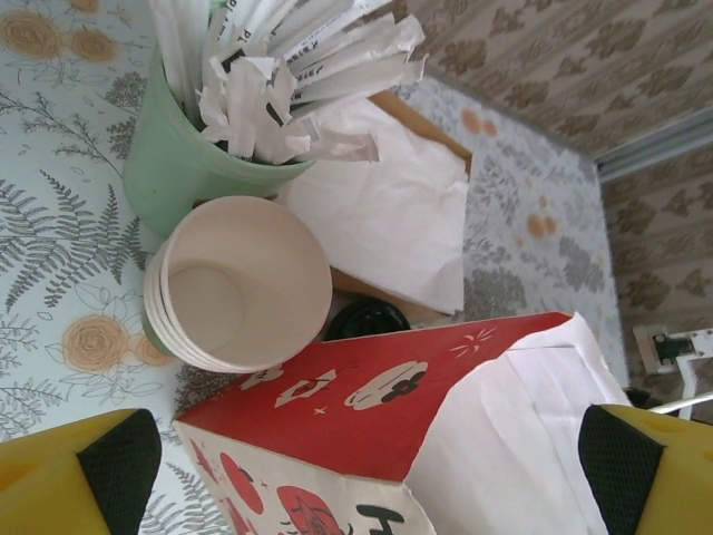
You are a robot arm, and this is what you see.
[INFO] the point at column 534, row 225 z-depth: 25.4 inches
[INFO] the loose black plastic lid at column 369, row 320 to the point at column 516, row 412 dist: 7.1 inches
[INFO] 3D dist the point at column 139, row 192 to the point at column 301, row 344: 7.1 inches
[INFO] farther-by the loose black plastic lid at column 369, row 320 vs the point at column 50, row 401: 4.4 inches
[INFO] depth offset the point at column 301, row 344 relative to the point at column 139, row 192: -3.4 inches
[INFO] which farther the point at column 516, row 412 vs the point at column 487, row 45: the point at column 487, row 45
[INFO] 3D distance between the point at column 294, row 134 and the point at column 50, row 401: 10.0 inches
